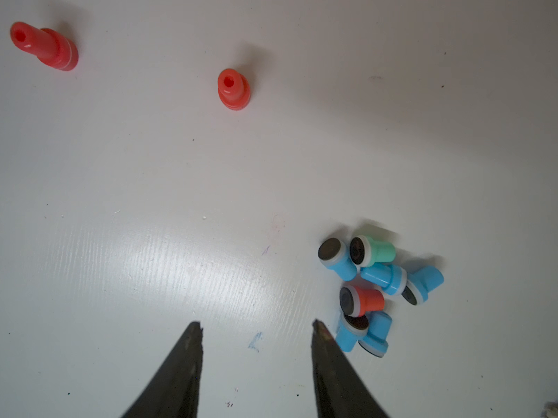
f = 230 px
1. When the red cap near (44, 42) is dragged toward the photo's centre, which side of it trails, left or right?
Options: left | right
left
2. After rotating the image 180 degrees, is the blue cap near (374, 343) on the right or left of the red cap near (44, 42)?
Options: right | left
left
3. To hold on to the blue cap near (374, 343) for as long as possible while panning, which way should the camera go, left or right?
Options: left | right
right
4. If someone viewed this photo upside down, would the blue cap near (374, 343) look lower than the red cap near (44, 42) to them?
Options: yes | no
no
